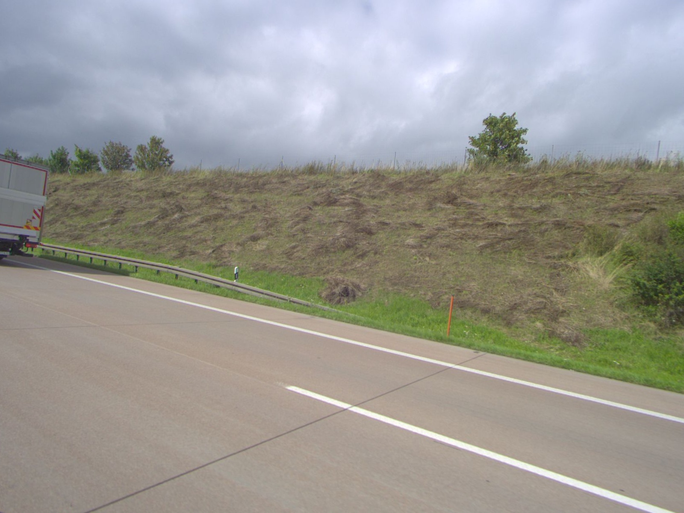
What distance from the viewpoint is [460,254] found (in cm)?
1883

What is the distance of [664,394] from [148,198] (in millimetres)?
37600

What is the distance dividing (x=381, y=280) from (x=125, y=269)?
12.2m

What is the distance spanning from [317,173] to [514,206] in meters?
16.8

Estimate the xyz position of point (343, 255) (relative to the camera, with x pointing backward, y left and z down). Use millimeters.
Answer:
(-21104, -91, -54)

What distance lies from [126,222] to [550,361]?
31.8 meters

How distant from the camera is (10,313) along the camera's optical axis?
7340 mm

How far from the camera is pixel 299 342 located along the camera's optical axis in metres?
8.35

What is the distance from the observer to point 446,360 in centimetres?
843

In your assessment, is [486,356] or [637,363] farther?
[637,363]

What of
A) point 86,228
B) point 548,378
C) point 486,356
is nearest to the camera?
point 548,378

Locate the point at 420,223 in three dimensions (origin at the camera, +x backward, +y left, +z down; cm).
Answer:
(-2217, -412, -164)

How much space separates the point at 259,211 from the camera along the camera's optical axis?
28.9 meters

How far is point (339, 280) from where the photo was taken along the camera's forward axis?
18656 millimetres

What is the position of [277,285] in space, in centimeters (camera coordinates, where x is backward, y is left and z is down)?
(-1944, 299, 129)

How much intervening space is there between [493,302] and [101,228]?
30.1 metres

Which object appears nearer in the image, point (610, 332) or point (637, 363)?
point (637, 363)

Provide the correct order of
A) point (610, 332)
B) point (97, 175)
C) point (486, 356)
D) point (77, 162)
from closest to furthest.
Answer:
point (486, 356) < point (610, 332) < point (97, 175) < point (77, 162)

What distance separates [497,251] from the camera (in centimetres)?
1839

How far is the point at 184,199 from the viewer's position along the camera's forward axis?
113 ft

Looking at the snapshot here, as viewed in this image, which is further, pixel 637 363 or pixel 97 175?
pixel 97 175

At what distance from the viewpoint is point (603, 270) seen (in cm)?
1573

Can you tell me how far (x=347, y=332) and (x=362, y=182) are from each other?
67.3 ft
